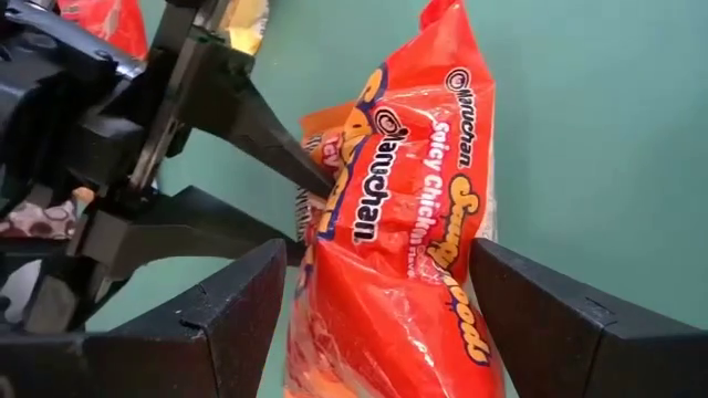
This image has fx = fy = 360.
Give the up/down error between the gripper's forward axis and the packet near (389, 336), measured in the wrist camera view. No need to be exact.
The packet near (389, 336) is 1 cm down.
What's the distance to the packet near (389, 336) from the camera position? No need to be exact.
9 cm from the camera.
